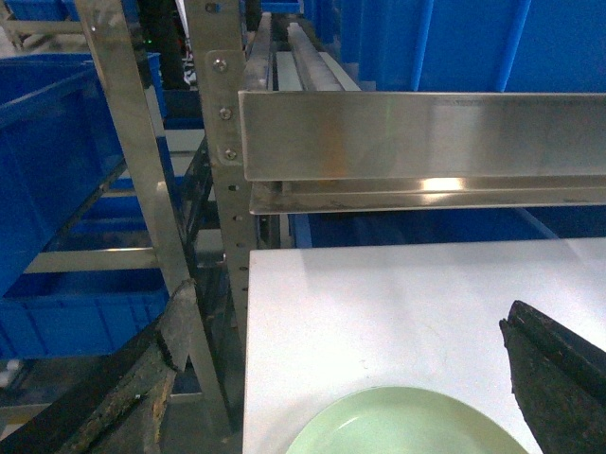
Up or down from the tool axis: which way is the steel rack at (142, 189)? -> It's down.
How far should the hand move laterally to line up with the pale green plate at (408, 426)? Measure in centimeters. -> 6.0cm right, more or less.
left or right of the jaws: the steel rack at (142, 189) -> left
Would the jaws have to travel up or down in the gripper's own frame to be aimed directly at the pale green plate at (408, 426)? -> The gripper should go down.
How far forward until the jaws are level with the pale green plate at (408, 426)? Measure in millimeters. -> Approx. 87mm.
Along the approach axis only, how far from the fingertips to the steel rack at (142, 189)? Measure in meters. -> 0.315m forward.
